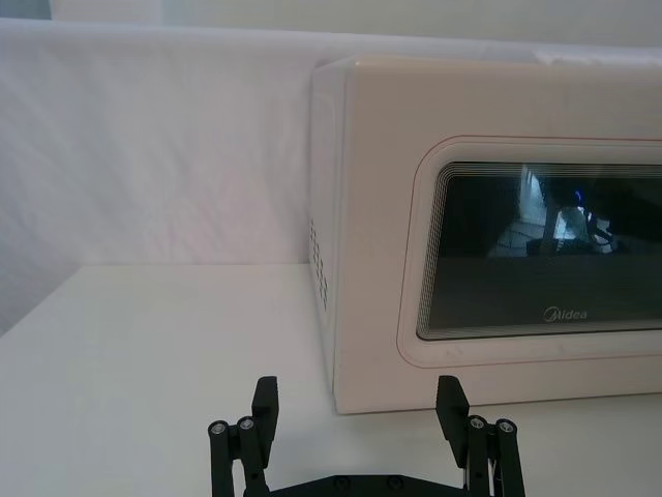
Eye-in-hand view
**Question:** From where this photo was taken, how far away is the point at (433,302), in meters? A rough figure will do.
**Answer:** Approximately 0.28 meters.

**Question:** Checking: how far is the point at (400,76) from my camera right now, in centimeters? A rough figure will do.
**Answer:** Approximately 21 centimeters.

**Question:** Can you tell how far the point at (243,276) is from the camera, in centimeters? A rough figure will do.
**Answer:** Approximately 54 centimeters.

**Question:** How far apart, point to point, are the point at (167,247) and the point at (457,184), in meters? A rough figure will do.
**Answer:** Approximately 0.44 meters.

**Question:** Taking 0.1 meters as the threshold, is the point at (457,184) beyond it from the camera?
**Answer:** Yes.

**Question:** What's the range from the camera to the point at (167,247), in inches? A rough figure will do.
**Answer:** Approximately 22 inches.

